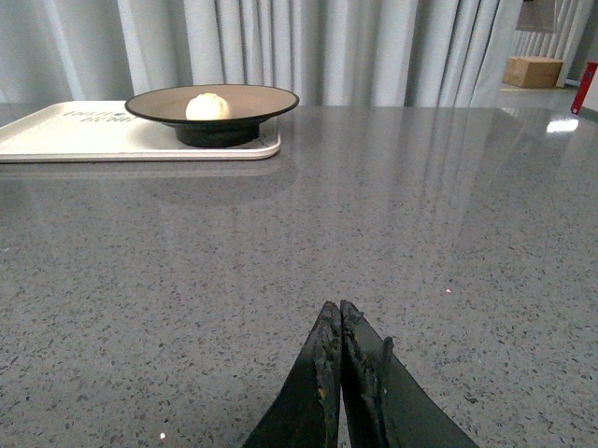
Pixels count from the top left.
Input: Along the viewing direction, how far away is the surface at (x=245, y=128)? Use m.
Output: Approx. 0.472 metres.
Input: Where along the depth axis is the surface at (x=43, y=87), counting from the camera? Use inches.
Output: Approx. 27.8 inches.
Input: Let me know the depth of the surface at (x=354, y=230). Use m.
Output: Approx. 0.307 metres.
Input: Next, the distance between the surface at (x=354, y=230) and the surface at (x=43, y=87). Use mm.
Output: Approx. 722 millimetres.
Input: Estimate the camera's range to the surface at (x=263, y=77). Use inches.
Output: Approx. 26.7 inches.
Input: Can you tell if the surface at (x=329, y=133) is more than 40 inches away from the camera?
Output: Nope.
